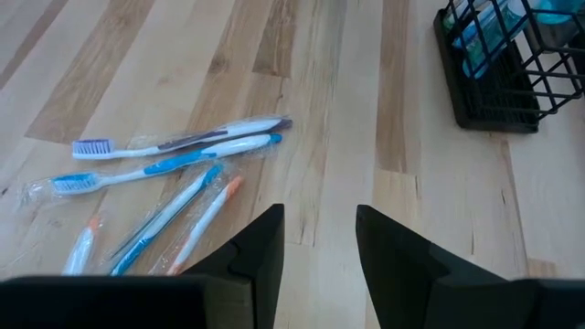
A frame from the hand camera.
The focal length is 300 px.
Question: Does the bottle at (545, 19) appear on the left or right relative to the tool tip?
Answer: The bottle at (545, 19)? right.

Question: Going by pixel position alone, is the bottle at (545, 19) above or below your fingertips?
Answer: In the picture, the bottle at (545, 19) is above the fingertips.

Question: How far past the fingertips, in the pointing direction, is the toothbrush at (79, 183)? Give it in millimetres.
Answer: 113 mm more.

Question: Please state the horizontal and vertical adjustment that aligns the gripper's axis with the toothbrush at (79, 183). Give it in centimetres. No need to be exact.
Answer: You'd move 18 cm to the left and 4 cm down.

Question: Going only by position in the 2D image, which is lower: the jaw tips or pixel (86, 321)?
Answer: In the 2D image, pixel (86, 321) appears lower than the jaw tips.

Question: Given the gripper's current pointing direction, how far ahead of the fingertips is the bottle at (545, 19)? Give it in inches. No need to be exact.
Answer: Looks like 7 in.

